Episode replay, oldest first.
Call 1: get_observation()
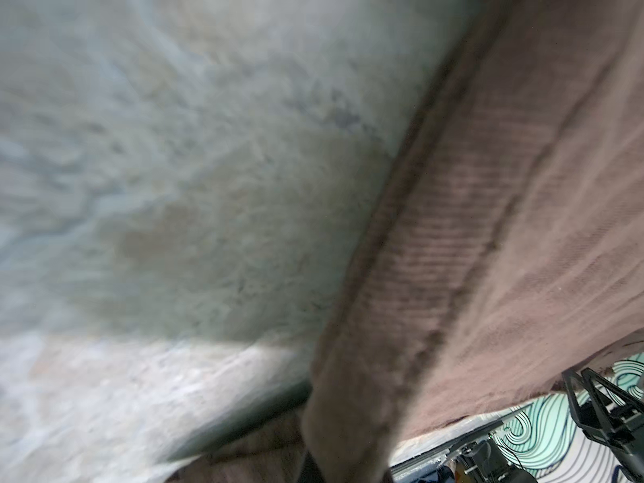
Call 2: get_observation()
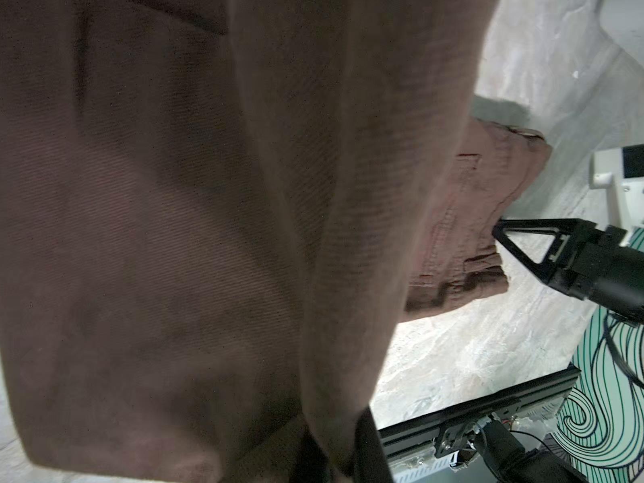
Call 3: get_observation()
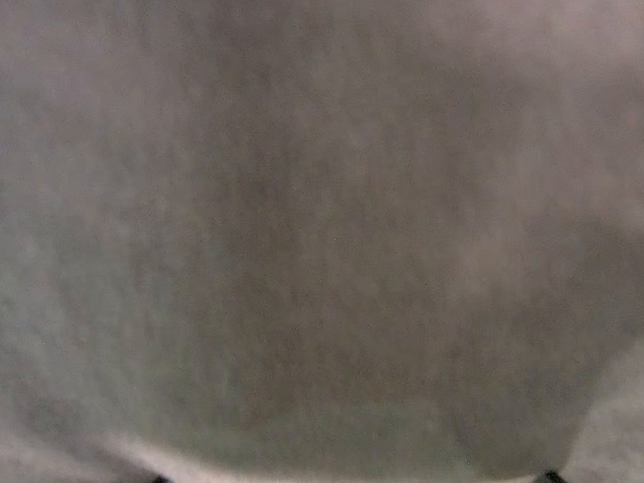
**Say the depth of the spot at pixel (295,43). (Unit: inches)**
2.7 inches

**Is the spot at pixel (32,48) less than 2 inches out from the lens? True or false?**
false

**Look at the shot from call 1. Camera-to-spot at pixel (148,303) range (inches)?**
2.1 inches

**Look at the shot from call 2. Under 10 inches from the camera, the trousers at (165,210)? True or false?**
true

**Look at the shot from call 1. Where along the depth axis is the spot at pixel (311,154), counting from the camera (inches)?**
1.8 inches

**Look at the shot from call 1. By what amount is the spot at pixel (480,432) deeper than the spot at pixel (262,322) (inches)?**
21.1 inches

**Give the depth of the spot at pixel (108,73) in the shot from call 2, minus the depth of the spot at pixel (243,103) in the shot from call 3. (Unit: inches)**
2.4 inches

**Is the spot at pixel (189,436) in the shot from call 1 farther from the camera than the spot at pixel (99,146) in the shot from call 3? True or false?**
true

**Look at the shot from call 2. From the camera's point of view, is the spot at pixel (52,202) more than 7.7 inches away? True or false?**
false

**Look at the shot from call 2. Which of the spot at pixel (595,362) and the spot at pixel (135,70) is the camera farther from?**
the spot at pixel (595,362)

